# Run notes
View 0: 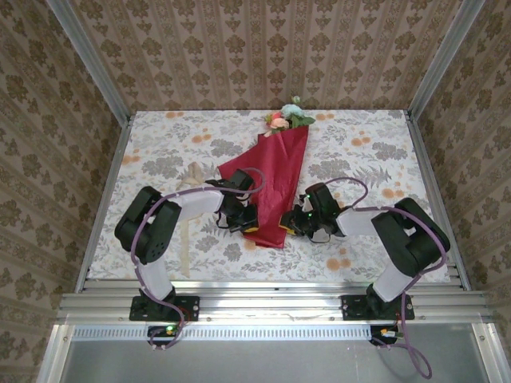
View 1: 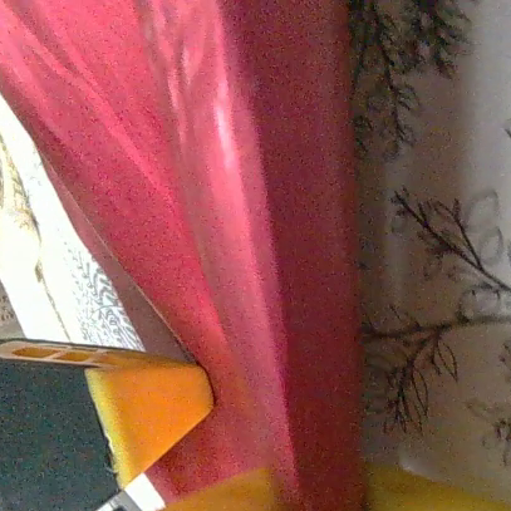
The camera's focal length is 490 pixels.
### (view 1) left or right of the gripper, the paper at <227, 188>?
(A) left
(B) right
A

